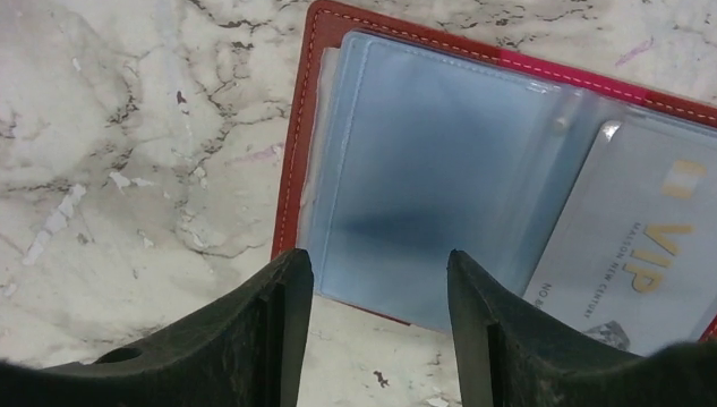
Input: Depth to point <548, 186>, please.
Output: It's roughly 0.148 m from the lens.
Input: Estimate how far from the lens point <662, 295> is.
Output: Maybe 0.150 m.
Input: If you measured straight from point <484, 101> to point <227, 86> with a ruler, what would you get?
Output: 0.084 m
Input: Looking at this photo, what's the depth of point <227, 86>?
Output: Its depth is about 0.166 m.
